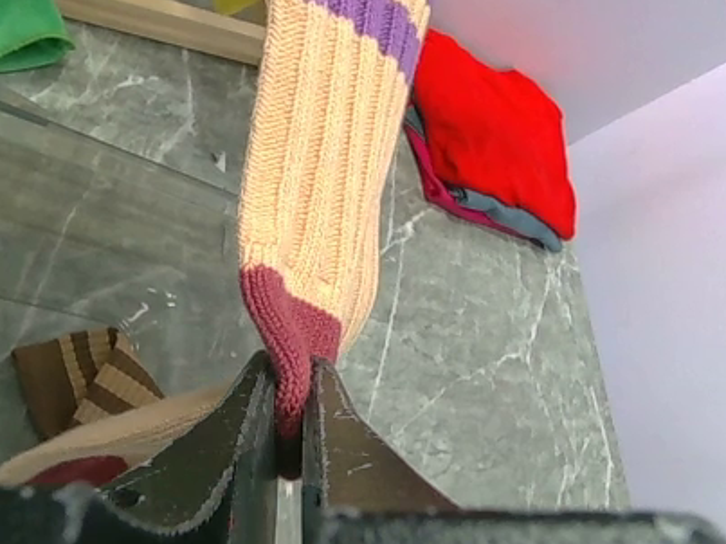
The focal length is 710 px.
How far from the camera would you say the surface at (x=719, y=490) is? I'd estimate 838 millimetres.
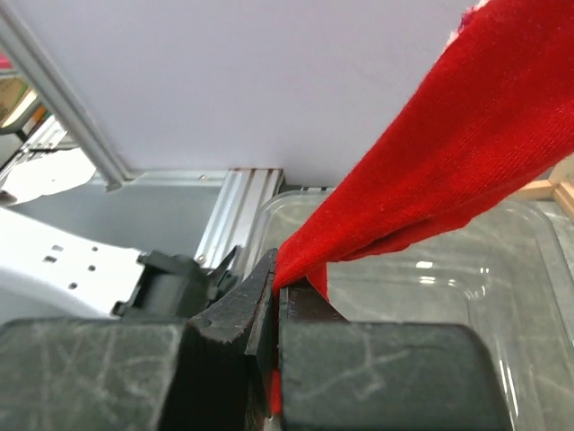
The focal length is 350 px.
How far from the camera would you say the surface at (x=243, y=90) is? I'd estimate 475 millimetres.
